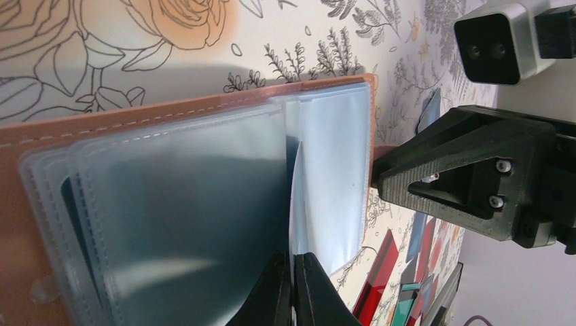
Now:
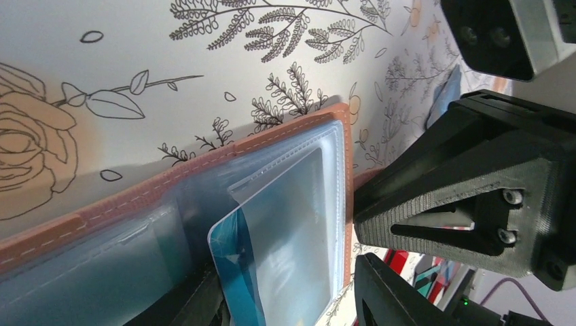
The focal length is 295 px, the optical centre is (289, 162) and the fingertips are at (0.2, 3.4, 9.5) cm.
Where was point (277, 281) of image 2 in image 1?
[318, 202]
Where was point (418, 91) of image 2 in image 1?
[413, 95]
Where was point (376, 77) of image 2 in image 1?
[389, 67]
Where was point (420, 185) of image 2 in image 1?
[433, 155]
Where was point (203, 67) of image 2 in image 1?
[297, 1]
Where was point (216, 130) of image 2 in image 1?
[296, 52]
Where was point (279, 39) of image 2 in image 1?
[339, 5]
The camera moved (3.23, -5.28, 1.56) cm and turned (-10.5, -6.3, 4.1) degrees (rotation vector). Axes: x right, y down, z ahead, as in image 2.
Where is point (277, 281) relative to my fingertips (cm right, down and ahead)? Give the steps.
In image 1: (318, 202)
Lens distortion: small
With the camera's turn undone = (318, 202) rotated by (10.5, 6.3, -4.1) degrees = (352, 145)
Parallax in y = 145 - 281 = -136 px
Pixels from centre = 145 - 162 = -17 px
Depth = (focal length * move down - pixels from centre * move ahead) / parallax = (295 * (-5.28) - (-17) * 1.56) / (-136) = (-1557.6 - (-26.52)) / (-136) = -1531.08 / (-136) = 11.3 cm
Right of the camera = (x - centre x) * depth / focal length = (277 - 289) * 11.3 / 295 = -0.5 cm
Down from the camera = (y - centre y) * depth / focal length = (281 - 162) * 11.3 / 295 = 4.6 cm
From the fingertips = (right, down, depth) - fingertips = (-0.5, 4.6, 11.3) - (0.2, 3.4, 9.5) = (-0.7, 1.2, 1.8) cm
If I closed now, would that point be between the fingertips? maybe
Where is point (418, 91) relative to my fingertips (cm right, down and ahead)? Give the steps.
In image 1: (413, 95)
Lens distortion: small
With the camera's turn undone = (413, 95) rotated by (10.5, 6.3, -4.1) degrees = (455, 18)
Parallax in y = 18 - 91 = -73 px
Pixels from centre = 18 - 162 = -144 px
Depth = (focal length * move down - pixels from centre * move ahead) / parallax = (295 * (-5.28) - (-144) * 1.56) / (-73) = (-1557.6 - (-224.64)) / (-73) = -1332.96 / (-73) = 18.3 cm
Right of the camera = (x - centre x) * depth / focal length = (418 - 289) * 18.3 / 295 = 8.0 cm
Down from the camera = (y - centre y) * depth / focal length = (91 - 162) * 18.3 / 295 = -4.4 cm
From the fingertips = (right, down, depth) - fingertips = (8.0, -4.4, 18.3) - (0.2, 3.4, 9.5) = (7.8, -7.8, 8.8) cm
If I closed now, would that point be between the fingertips? no
